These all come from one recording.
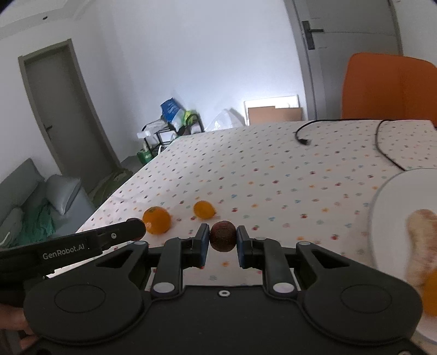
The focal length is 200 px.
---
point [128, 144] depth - 2.5 metres
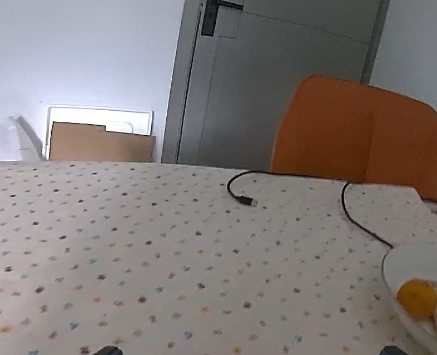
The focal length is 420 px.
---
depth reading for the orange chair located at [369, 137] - 0.9 metres
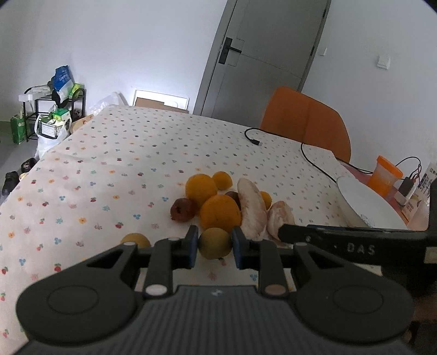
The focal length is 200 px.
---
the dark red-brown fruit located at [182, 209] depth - 0.2 metres
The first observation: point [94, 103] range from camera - 2.1 metres
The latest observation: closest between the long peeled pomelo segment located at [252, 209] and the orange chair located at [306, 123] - the long peeled pomelo segment
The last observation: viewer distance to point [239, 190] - 0.2 metres
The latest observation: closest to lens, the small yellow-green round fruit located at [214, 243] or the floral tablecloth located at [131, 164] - the small yellow-green round fruit
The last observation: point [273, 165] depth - 0.4 metres
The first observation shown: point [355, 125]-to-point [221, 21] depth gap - 0.9 metres
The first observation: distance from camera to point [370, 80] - 0.4 metres
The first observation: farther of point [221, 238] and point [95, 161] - point [95, 161]
